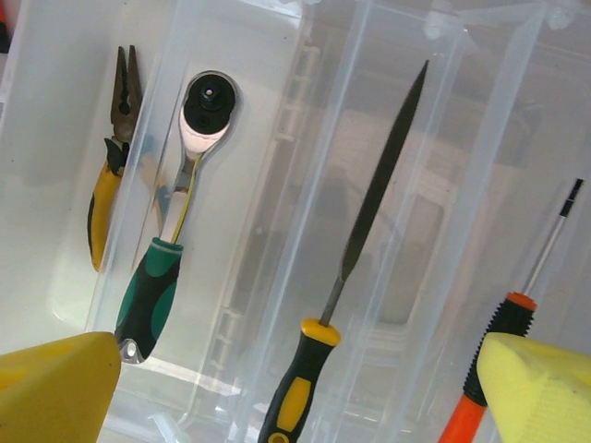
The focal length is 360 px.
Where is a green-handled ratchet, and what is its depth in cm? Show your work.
Location: (208, 113)
Edge pixels: (130, 362), (220, 73)
Span in pixels = √((220 - 130)² + (362 - 73)²) = 303 px
Actual span ≈ 15.3 cm
Depth = focal length · actual span / span in pixels = 360 · 15.3 / 303 = 18.2 cm
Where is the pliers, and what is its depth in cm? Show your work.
Location: (126, 103)
Edge pixels: (94, 268), (134, 49)
Span in pixels = √((134 - 94)² + (268 - 49)²) = 223 px
Actual span ≈ 16.1 cm
Depth = focal length · actual span / span in pixels = 360 · 16.1 / 223 = 26.0 cm
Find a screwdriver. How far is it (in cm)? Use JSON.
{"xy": [513, 314], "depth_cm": 14.1}
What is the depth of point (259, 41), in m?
0.252
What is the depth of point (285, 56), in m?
0.252
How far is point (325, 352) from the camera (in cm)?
14.8
